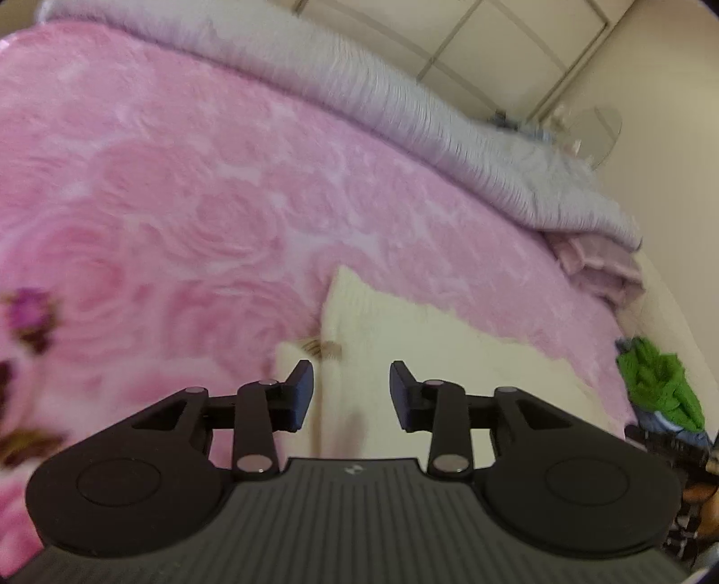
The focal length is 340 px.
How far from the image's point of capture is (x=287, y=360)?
198 mm

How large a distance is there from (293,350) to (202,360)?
5.7cm

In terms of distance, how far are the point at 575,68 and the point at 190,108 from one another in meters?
2.498

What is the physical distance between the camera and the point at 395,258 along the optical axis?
398mm

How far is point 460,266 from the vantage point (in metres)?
0.493

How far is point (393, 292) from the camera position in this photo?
350 millimetres

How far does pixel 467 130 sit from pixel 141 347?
2.967ft

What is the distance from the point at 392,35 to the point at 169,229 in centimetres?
197.0

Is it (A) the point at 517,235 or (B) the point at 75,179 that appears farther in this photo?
(A) the point at 517,235

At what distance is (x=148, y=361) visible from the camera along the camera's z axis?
16.1 centimetres

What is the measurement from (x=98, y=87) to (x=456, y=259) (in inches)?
23.14

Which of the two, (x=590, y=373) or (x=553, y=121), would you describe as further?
(x=553, y=121)

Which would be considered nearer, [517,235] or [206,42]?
[206,42]

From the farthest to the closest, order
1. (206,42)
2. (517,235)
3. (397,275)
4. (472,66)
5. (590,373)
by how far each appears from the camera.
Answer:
1. (472,66)
2. (517,235)
3. (590,373)
4. (206,42)
5. (397,275)

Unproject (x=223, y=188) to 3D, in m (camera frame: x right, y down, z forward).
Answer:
(-0.126, -0.101, 0.305)

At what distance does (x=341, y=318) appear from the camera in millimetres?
252

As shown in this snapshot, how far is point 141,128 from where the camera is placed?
29.1 centimetres

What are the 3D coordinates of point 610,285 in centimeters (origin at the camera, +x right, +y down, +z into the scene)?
(92.0, -2.0, 93.6)

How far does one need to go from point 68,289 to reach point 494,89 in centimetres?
236.2

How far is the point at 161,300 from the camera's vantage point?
0.191m

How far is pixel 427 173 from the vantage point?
2.224 ft

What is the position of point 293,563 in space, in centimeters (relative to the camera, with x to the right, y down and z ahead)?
(-0.8, 4.0, 3.7)

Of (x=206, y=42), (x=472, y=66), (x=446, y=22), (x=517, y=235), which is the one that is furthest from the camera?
(x=472, y=66)
